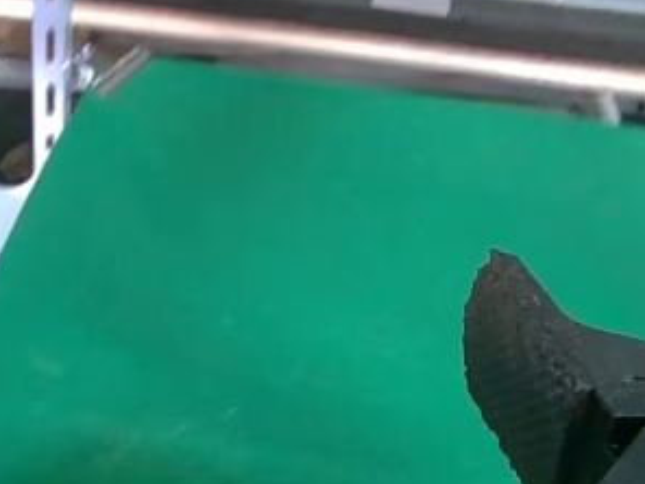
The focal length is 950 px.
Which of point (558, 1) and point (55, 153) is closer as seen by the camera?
point (55, 153)

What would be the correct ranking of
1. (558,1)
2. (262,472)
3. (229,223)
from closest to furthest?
(262,472), (229,223), (558,1)

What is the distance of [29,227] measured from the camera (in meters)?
0.591

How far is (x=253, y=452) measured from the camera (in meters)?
0.498

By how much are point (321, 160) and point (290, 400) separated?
0.223 meters

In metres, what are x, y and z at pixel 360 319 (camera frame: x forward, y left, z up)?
(0.586, -0.020, -0.046)

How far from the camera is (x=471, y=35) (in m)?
0.959

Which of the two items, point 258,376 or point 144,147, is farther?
point 144,147

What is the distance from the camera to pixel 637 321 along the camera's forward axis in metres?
0.624

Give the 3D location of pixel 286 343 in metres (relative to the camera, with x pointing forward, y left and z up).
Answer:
(0.558, 0.023, -0.059)

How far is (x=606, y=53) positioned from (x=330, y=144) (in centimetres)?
37.6

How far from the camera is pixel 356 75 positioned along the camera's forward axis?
1.015m

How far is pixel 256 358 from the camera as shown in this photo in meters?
0.546

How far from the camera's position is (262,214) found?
641 millimetres

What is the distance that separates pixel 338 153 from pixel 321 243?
3.97 inches

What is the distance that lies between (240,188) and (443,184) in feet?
0.472

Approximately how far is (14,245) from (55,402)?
0.422 feet

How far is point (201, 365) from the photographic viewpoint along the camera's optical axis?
53.5 centimetres

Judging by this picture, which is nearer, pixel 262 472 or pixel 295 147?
pixel 262 472

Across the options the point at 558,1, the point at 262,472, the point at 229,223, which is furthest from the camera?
the point at 558,1

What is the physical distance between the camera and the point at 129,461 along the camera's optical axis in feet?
1.567

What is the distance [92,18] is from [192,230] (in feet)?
1.459

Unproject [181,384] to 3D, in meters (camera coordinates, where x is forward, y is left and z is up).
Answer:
(0.521, 0.078, -0.079)
